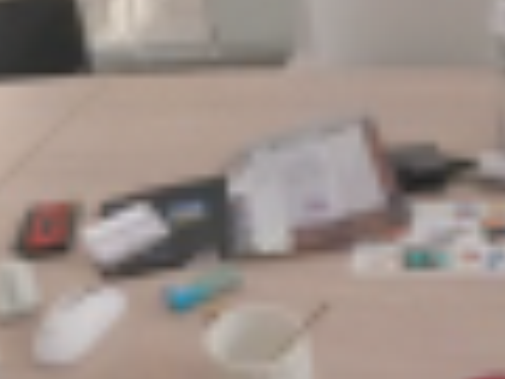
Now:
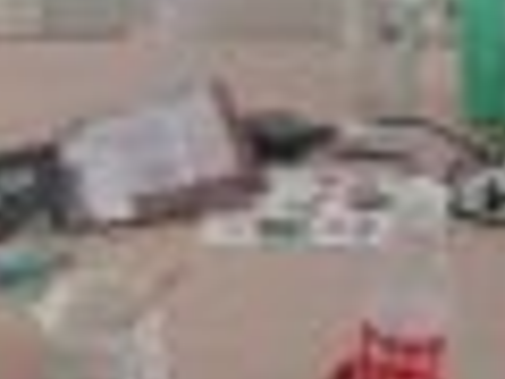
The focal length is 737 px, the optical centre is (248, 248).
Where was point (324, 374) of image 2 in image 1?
out of view
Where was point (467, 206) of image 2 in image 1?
out of view
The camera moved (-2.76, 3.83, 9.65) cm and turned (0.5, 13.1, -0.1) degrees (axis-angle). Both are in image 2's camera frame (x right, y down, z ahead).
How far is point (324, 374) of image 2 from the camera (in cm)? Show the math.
In image 1: out of view, so can't triangulate
Depth ≈ 54.3 cm
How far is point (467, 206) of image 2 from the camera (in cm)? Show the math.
In image 1: out of view, so can't triangulate
Depth ≈ 74.0 cm
